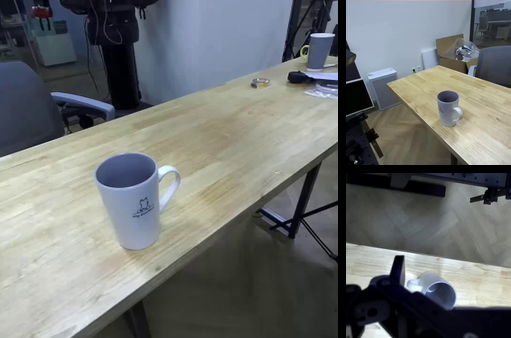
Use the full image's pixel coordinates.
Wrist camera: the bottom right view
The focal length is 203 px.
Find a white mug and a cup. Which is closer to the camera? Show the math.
White mug: at (432, 278), depth ≈ 53.0 cm
Cup: at (435, 289), depth ≈ 61.3 cm
Compare the depths: 53.0 < 61.3
Closer: white mug
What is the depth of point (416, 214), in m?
1.273
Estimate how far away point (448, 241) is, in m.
1.332
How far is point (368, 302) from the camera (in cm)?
10.9
